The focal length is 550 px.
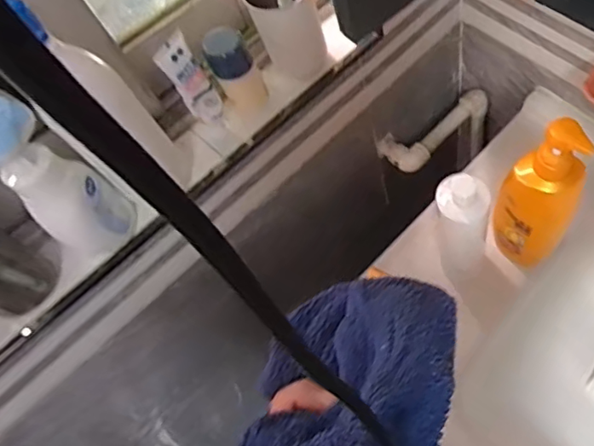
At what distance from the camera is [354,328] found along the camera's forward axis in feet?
1.228

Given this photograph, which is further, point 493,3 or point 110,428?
point 110,428

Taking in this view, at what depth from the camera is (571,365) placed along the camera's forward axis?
2.400ft

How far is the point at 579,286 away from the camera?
0.731m

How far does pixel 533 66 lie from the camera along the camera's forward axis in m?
0.764

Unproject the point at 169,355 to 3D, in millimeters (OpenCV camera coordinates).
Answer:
(-170, 187, 840)

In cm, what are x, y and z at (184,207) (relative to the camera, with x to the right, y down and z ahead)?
(-1.5, -0.2, 8.2)

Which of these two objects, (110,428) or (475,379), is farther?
(110,428)

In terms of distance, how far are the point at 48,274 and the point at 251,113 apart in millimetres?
275

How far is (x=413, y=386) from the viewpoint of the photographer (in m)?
0.305

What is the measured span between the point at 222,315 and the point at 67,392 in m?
0.227

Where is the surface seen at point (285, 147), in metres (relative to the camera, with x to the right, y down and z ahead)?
(-0.009, -0.097, 0.715)

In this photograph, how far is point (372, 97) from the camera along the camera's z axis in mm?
779

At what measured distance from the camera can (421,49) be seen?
0.788m

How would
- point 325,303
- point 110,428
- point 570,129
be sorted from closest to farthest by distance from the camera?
point 325,303, point 570,129, point 110,428

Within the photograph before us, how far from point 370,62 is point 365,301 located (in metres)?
0.441

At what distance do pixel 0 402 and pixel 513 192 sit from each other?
593mm

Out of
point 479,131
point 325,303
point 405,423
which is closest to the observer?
point 405,423

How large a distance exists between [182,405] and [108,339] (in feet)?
1.057

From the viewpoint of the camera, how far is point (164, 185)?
0.076m

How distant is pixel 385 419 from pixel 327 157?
0.549 m

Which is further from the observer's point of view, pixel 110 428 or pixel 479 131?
pixel 479 131

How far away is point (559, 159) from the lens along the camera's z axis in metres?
0.499
